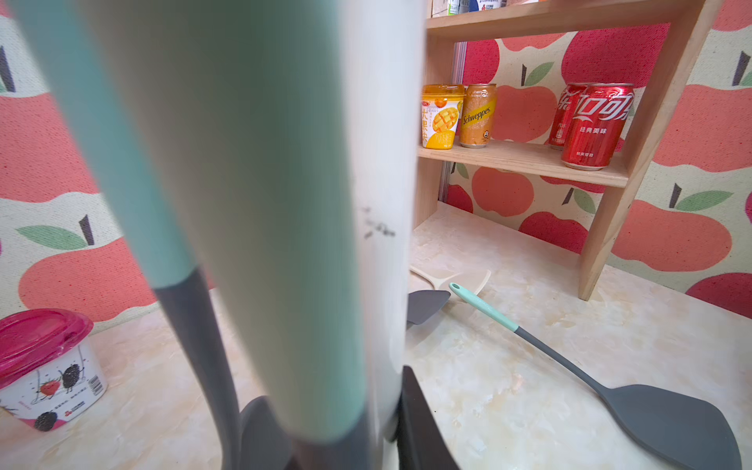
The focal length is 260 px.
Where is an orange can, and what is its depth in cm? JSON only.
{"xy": [478, 115], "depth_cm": 53.0}
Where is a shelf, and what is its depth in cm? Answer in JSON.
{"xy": [525, 158], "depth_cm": 49.7}
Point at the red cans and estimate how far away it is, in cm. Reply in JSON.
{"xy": [593, 127], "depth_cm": 38.9}
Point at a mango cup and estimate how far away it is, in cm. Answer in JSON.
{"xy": [441, 117], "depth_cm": 52.5}
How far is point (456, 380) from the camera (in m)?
0.350
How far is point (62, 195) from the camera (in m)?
0.365
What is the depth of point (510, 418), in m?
0.311
